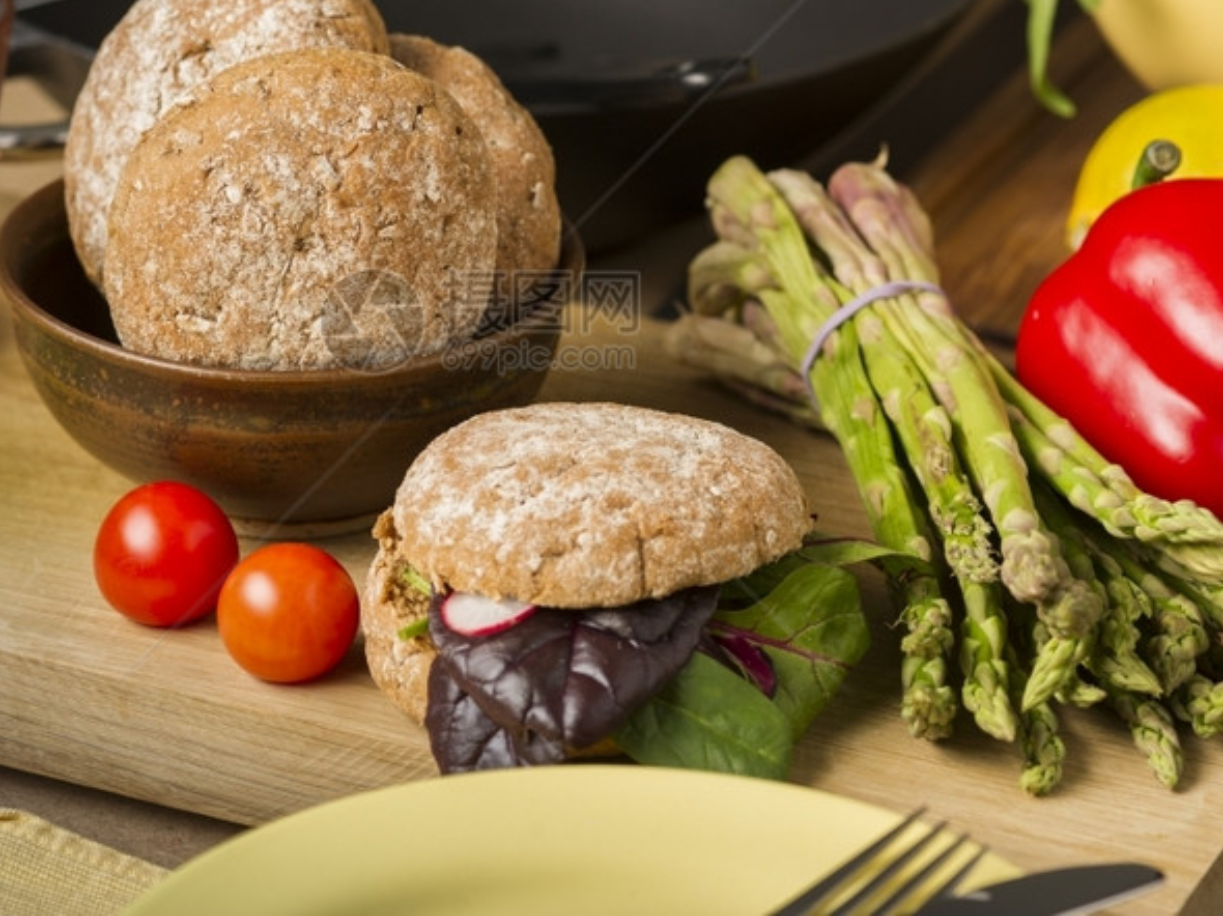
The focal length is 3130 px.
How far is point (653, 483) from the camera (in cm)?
66.4
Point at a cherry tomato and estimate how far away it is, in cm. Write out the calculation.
Location: (164, 554)
Endpoints: (123, 614), (204, 494)
Size in pixels = sqrt((204 - 123)^2 + (614 - 494)^2) = 145 px
Actual size: about 3.3 cm
Distance from the camera = focal length * actual size / size in pixels = 3130 * 3.3 / 145 = 71.2 cm
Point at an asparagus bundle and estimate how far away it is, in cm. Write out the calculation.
Location: (981, 488)
Endpoints: (714, 177), (1211, 730)
Size in pixels = sqrt((1211 - 714)^2 + (730 - 177)^2) = 744 px
Actual size: about 17.1 cm
Distance from the camera = focal length * actual size / size in pixels = 3130 * 17.1 / 744 = 71.9 cm
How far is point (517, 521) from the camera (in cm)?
65.5
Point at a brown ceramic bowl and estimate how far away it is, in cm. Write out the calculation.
Location: (253, 413)
Endpoints: (17, 347), (527, 401)
Size in pixels = sqrt((527 - 17)^2 + (401 - 347)^2) = 513 px
Actual size: about 11.8 cm
Distance from the camera = focal length * actual size / size in pixels = 3130 * 11.8 / 513 = 72.0 cm
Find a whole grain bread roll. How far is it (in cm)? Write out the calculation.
Location: (573, 519)
Endpoints: (370, 568), (788, 465)
Size in pixels = sqrt((788 - 370)^2 + (568 - 465)^2) = 431 px
Actual size: about 9.2 cm
Distance from the camera = focal length * actual size / size in pixels = 3130 * 9.2 / 431 = 66.8 cm
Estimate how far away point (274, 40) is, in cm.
73.3
